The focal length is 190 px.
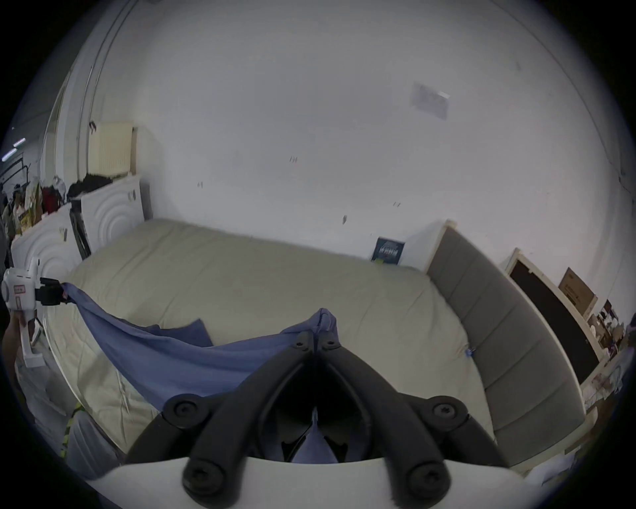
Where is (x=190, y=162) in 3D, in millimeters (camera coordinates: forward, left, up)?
(985, 861, 623)

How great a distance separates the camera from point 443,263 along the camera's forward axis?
2.836ft

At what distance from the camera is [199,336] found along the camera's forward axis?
1.489 feet

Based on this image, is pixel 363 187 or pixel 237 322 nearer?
pixel 237 322

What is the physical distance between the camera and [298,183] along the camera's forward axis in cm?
99.7

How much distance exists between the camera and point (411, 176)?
89.5cm

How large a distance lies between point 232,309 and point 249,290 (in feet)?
0.37

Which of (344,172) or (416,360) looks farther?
(344,172)

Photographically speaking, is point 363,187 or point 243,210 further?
point 243,210

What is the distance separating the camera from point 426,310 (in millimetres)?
697

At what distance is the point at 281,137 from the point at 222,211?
612 mm

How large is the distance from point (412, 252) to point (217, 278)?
3.569 ft

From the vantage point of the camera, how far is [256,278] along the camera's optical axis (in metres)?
0.75

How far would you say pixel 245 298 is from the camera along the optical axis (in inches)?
25.21

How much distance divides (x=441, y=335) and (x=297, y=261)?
0.72m

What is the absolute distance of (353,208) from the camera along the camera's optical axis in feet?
3.36

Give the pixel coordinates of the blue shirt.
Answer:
(180, 359)

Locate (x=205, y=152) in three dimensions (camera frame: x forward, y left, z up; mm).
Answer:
(948, 721, 656)
